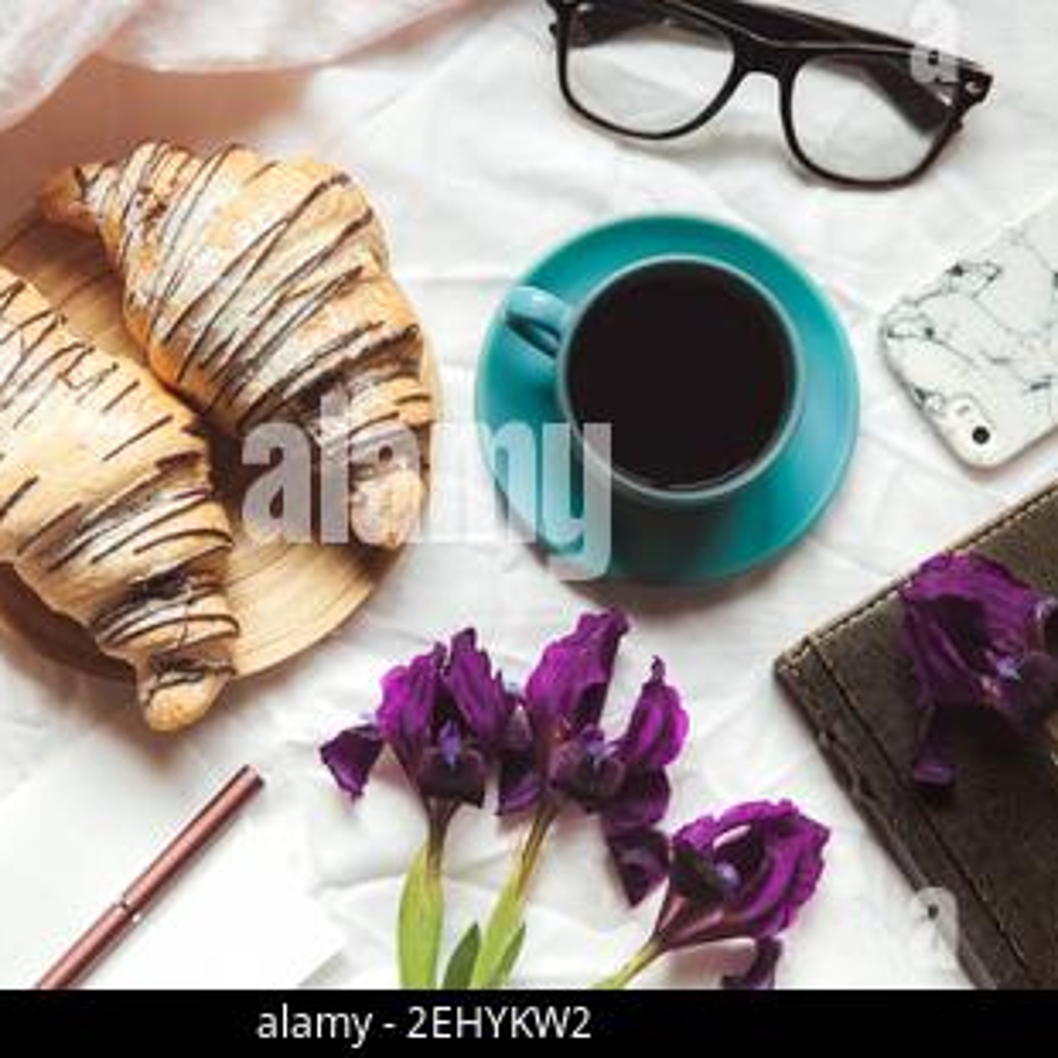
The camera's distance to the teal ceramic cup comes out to 100.9 cm.
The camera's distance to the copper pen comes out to 103.8 cm.
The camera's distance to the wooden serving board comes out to 105.0 cm.
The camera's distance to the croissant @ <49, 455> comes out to 100.4 cm.
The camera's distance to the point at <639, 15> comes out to 108.1 cm.
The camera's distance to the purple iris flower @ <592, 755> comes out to 102.1 cm.
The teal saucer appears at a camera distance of 105.1 cm.
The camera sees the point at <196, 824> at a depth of 104.3 cm.
